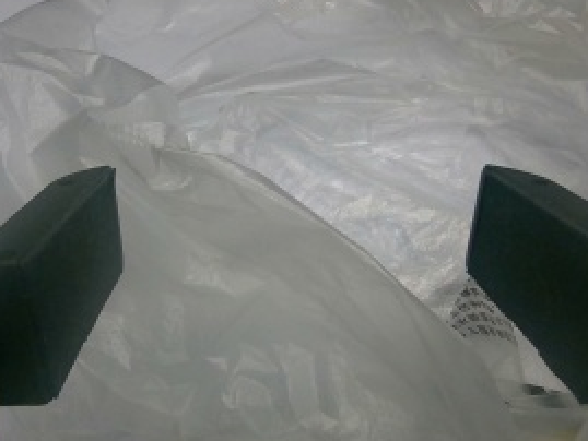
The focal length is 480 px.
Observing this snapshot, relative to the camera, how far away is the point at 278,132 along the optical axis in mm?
257

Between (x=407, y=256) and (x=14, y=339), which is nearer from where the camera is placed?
(x=14, y=339)

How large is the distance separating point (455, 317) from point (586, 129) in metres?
0.162

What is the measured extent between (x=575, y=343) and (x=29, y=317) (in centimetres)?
8.6

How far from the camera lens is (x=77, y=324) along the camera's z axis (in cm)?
8.3

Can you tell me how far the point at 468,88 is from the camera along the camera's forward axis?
0.965 ft

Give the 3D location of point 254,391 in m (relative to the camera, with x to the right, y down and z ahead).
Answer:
(-0.009, 0.040, 0.112)

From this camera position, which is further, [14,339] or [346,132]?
[346,132]

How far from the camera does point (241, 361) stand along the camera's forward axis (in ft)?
0.374

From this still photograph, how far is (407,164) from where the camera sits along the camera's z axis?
0.255m

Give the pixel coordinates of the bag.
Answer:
[291,193]

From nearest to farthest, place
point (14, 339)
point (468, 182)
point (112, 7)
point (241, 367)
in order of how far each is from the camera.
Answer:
point (14, 339)
point (241, 367)
point (112, 7)
point (468, 182)

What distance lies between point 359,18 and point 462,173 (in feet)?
0.370

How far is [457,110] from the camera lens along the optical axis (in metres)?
0.289

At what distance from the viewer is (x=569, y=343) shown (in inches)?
3.23

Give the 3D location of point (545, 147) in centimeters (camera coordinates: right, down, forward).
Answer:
(13.6, -4.0, 26.6)

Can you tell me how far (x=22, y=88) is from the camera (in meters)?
0.125

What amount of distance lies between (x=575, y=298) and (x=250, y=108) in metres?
0.212
